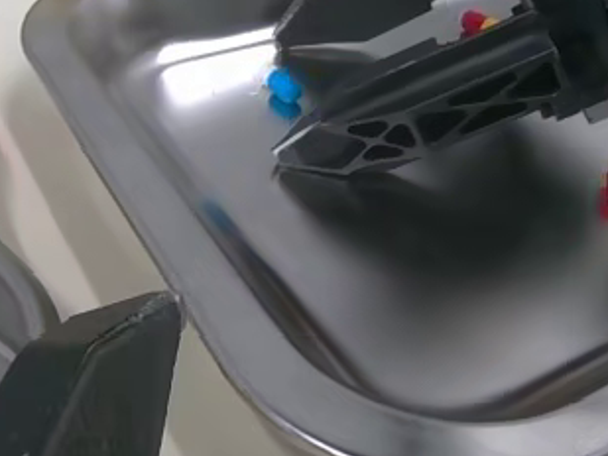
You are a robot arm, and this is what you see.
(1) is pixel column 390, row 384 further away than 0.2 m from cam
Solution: No
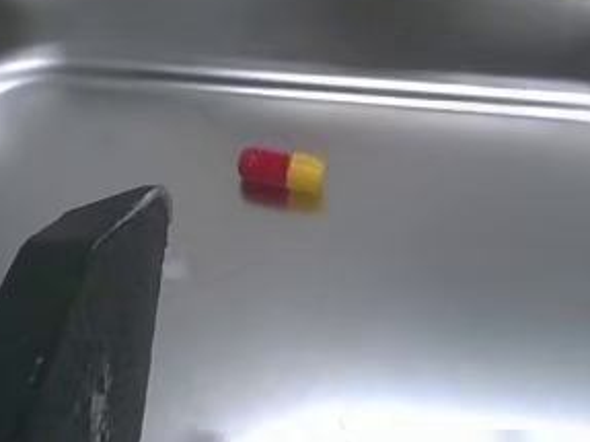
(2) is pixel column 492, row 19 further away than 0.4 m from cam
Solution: No
